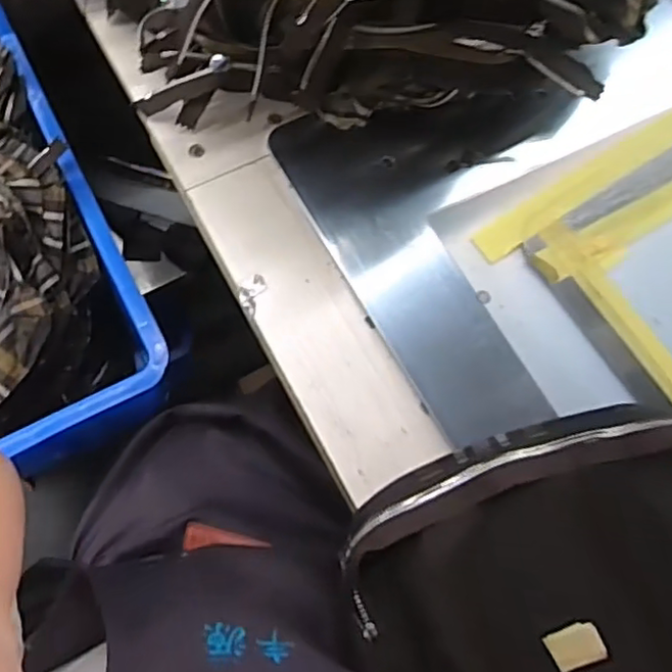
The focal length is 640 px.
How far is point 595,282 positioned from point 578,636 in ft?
0.707

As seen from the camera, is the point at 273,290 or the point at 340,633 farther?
the point at 273,290

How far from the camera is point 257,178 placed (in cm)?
46.1

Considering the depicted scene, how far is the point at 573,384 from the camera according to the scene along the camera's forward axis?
0.447 meters

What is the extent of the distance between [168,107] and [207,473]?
300 millimetres

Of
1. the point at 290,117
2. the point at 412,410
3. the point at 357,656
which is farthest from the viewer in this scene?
the point at 290,117

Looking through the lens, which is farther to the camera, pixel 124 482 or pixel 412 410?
pixel 124 482

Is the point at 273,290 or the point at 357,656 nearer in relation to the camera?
the point at 357,656

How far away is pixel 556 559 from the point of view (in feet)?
1.329

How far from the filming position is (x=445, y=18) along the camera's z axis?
412mm

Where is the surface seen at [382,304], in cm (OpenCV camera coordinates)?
(2.9, -2.4, 44.3)

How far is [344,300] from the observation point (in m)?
0.443

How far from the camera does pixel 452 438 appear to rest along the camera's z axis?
426 mm

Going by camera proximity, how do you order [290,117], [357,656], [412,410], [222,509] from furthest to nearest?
[222,509] > [290,117] > [412,410] > [357,656]

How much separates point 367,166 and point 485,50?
0.117m

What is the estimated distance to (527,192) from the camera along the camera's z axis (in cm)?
48.3

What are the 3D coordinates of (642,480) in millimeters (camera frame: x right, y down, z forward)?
(171, 78, 410)

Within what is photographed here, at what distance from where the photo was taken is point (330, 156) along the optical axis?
0.485 metres

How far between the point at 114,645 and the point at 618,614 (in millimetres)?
274

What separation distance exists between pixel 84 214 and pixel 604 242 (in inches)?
17.54

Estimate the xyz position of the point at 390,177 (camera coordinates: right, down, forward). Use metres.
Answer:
(0.040, -0.124, 0.488)

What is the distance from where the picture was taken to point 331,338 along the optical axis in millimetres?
437

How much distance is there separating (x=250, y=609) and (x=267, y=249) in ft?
0.740
